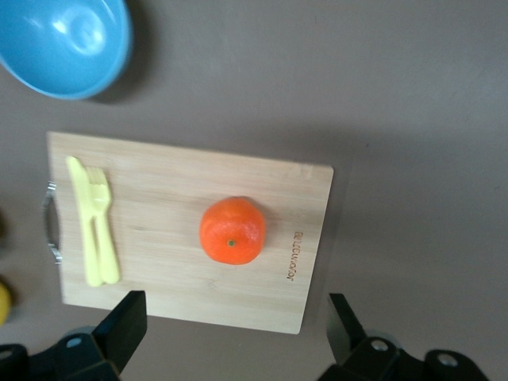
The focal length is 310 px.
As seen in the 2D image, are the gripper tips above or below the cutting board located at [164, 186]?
below
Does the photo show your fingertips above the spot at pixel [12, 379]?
yes
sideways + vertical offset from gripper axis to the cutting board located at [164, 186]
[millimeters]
98 mm to the left, 54 mm up
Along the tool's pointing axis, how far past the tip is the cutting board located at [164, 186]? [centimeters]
20 cm
